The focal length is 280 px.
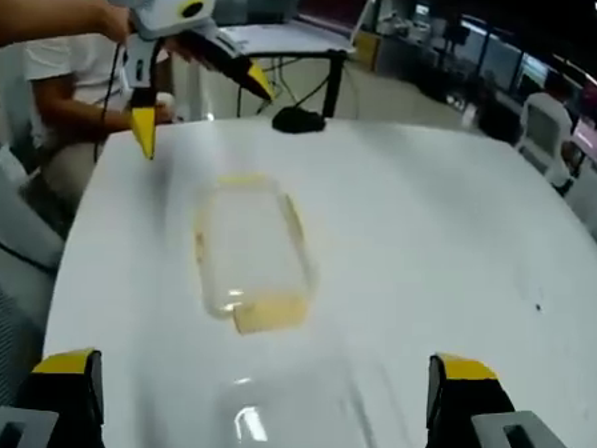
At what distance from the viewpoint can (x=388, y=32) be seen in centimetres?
400.8

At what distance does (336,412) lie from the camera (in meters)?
0.182

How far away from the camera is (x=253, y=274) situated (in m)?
0.263

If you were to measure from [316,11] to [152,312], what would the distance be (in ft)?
2.351

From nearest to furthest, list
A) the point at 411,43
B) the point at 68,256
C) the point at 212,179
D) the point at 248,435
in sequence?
1. the point at 248,435
2. the point at 68,256
3. the point at 212,179
4. the point at 411,43

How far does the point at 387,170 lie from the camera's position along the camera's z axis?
445mm

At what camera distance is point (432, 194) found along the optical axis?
419 millimetres

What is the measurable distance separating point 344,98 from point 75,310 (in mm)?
3069

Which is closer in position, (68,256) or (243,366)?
(243,366)

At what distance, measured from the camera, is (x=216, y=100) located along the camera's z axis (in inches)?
78.84

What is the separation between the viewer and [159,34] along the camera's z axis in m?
0.201

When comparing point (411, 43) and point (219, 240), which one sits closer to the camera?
point (219, 240)

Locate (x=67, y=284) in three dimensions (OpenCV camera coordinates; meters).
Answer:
(-0.232, 0.062, 0.211)

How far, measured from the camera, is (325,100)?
753mm

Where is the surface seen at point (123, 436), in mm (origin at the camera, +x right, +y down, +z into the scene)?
(-123, 160, 134)

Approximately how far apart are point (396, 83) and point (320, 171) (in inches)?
173.42

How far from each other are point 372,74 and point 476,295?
181.91 inches

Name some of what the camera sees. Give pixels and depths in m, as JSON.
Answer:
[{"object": "seated person", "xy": [69, 80], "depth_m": 0.458}]
